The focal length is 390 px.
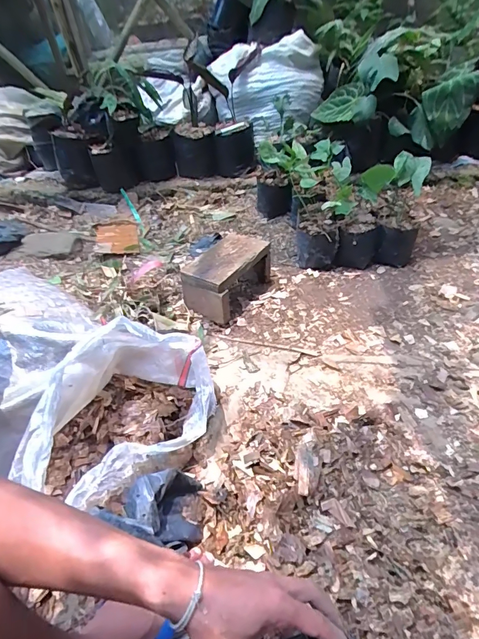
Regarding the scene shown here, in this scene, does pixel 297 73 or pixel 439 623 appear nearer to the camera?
pixel 439 623

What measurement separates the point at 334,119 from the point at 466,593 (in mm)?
1451

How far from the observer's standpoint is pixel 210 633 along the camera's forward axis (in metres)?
0.313

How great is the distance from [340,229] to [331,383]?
1.574ft

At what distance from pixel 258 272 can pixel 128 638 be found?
836mm

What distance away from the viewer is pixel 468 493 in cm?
59.6

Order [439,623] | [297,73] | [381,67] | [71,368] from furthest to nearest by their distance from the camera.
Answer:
[297,73] → [381,67] → [71,368] → [439,623]

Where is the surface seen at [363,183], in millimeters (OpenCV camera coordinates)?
(348, -382, 1083)

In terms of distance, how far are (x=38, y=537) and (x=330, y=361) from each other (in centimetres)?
64.7

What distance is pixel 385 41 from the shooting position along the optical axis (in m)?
1.290

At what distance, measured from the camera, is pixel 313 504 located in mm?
590

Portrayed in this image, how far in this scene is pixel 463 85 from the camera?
1.276 m

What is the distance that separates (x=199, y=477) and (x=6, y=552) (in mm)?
380

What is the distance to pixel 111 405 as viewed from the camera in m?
0.733

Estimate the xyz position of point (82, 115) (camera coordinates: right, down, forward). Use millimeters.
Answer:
(-655, -849, 1606)

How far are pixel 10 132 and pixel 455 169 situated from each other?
1.979 metres

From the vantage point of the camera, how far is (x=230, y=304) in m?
1.036

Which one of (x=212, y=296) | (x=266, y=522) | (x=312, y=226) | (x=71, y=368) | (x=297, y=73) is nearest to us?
(x=266, y=522)

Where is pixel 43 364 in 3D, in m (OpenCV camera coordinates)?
(-0.356, 0.082, 0.702)

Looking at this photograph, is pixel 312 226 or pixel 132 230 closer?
pixel 312 226

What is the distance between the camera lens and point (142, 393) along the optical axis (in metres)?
0.761

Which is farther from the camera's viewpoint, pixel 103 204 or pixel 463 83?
pixel 103 204

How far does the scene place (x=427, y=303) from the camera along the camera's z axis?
98.9 centimetres
